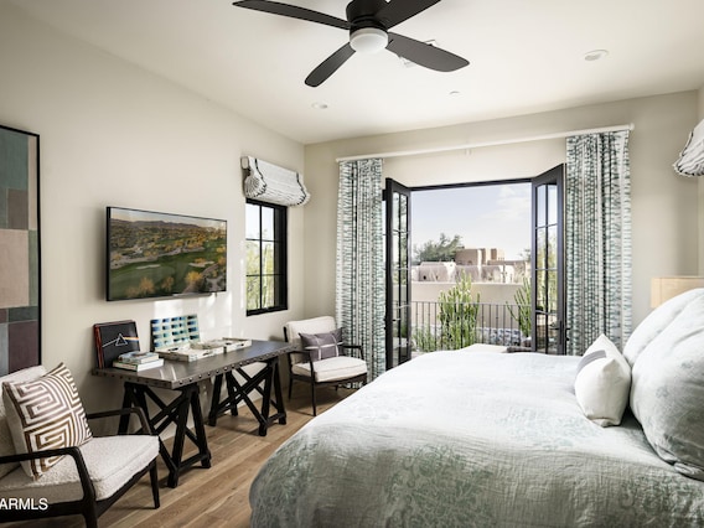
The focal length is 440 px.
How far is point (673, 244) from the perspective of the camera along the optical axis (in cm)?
371

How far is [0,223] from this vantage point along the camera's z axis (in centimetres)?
237

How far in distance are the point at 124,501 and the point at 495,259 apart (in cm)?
779

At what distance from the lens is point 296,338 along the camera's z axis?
4397mm

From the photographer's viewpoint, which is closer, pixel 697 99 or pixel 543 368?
pixel 543 368

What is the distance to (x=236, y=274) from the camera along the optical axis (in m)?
4.19

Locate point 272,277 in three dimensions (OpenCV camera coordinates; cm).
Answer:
(-88, 14, 486)

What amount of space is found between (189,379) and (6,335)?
97 centimetres

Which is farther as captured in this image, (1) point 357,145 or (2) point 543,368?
(1) point 357,145

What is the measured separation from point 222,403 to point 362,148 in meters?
3.06

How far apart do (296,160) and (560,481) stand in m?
4.44

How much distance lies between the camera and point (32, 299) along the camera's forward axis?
8.25 feet

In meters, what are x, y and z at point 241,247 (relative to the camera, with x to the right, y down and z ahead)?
(-1.07, -0.16, 4.26)

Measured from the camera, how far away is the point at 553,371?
2.41 metres

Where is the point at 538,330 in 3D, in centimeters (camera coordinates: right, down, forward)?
(170, 60, 399)

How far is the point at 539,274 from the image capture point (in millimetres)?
4042

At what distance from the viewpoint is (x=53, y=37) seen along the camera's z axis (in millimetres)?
2697

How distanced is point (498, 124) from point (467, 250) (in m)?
5.01

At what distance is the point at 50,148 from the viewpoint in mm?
2672

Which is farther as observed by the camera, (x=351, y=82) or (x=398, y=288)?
(x=398, y=288)

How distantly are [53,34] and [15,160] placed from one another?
86 centimetres

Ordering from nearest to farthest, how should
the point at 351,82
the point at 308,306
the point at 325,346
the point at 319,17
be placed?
the point at 319,17, the point at 351,82, the point at 325,346, the point at 308,306

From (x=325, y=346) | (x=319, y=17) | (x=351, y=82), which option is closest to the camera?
(x=319, y=17)
